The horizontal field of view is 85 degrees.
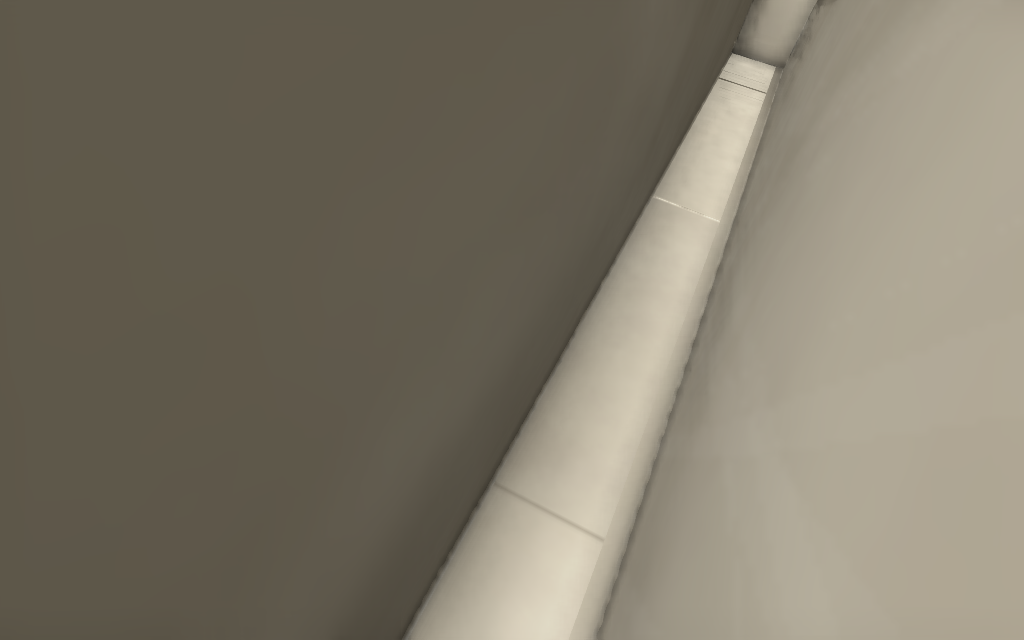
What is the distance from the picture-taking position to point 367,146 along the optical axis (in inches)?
4.61

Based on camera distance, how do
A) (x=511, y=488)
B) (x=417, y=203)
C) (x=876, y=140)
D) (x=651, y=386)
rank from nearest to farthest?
1. (x=417, y=203)
2. (x=876, y=140)
3. (x=511, y=488)
4. (x=651, y=386)

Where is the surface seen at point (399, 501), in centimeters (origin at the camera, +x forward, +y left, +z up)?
(26.0, 5.2, -8.5)

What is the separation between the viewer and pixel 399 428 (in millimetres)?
215

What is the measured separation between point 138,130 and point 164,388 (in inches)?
1.69

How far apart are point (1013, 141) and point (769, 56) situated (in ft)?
4.982

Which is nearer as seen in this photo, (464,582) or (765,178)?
(464,582)

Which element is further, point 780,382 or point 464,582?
point 464,582

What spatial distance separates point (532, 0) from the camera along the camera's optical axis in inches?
6.44

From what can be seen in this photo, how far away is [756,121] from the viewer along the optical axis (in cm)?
120.1

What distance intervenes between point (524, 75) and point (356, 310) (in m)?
0.097

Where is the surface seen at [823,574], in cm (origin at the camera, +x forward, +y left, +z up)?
(15.6, -8.7, -7.1)

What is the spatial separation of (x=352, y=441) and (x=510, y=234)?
11.4cm

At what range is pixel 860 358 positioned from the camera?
0.641 ft

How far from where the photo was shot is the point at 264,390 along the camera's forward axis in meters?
0.119

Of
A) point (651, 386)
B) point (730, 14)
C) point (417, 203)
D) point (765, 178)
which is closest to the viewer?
point (417, 203)

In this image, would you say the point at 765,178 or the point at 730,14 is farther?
the point at 730,14

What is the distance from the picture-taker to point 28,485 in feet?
0.250

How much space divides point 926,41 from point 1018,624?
0.305 metres

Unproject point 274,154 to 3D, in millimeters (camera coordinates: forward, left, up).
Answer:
(93, 40, 28)

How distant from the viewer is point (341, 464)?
0.176 metres

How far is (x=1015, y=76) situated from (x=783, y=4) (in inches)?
57.48

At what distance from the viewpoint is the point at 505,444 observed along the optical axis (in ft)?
1.751
